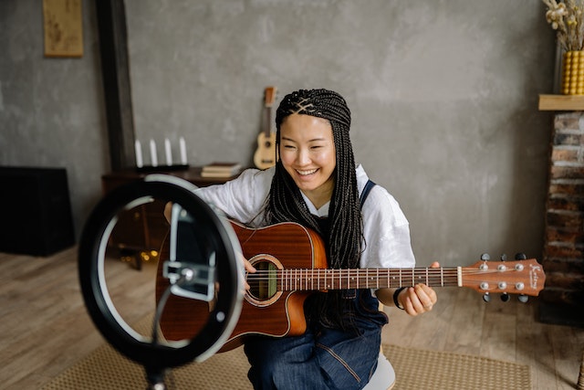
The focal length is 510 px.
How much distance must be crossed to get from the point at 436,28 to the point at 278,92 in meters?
0.90

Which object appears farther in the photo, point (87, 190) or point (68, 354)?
point (87, 190)

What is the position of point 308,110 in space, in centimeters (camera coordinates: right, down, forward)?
(4, -22, 132)

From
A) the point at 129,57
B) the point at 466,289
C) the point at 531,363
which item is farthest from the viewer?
the point at 129,57

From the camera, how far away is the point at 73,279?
119 inches

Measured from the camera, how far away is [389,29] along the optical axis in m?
2.63

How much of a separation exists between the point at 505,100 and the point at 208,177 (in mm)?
1585

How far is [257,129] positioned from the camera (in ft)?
9.95

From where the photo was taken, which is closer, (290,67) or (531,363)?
(531,363)

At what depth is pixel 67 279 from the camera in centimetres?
302

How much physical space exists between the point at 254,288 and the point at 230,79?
1.93 metres

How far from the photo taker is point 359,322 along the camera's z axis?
1409 mm

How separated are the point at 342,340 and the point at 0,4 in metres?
3.44

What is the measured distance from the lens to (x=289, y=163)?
4.46ft

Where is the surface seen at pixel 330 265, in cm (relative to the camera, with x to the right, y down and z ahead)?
(11, 19, 142)

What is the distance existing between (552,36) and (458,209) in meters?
0.93

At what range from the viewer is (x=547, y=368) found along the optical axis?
6.45ft

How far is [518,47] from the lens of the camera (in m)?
2.43

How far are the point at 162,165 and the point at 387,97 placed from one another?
1412mm

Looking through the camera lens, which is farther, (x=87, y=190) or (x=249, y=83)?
(x=87, y=190)

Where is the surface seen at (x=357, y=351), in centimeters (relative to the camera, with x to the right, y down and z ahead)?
(17, 40, 132)

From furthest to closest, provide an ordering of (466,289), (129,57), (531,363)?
(129,57) → (466,289) → (531,363)

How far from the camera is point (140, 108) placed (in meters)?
3.30
